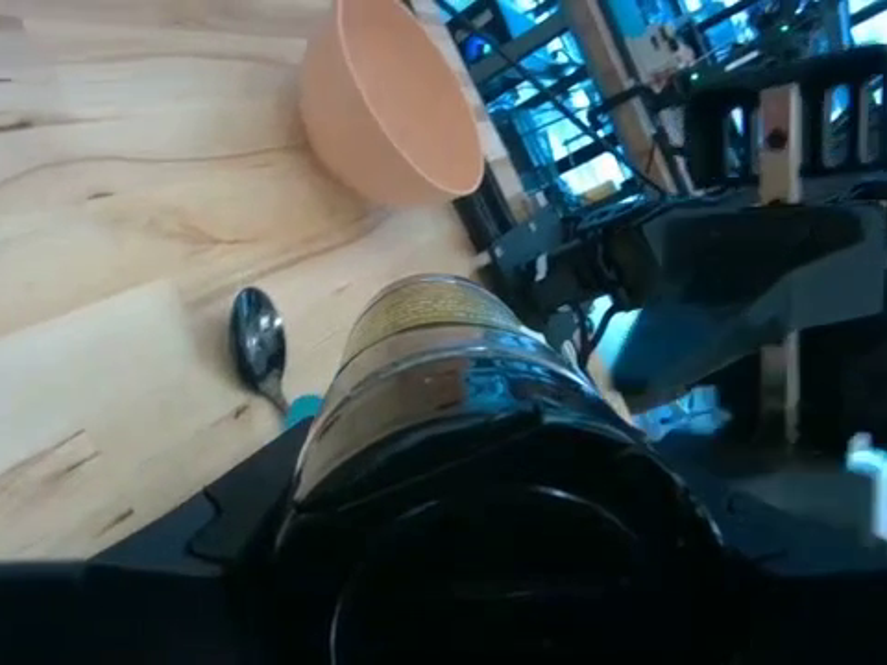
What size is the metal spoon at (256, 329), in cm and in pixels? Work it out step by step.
Physical size ≈ 5.2 cm
Endpoints: (254, 288), (260, 393)
Apparent size = √((260 − 254)² + (393 − 288)²) = 105 px
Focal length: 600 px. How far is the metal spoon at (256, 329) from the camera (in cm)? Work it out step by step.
Depth = focal length × physical size ÷ apparent size = 600 × 5.2 ÷ 105 = 29.7 cm
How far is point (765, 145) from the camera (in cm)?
17.6
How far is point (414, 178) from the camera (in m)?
0.362
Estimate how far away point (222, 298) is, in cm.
30.5
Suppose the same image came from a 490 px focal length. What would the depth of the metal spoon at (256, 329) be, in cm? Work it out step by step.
Depth = focal length × physical size ÷ apparent size = 490 × 5.2 ÷ 105 = 24.3 cm
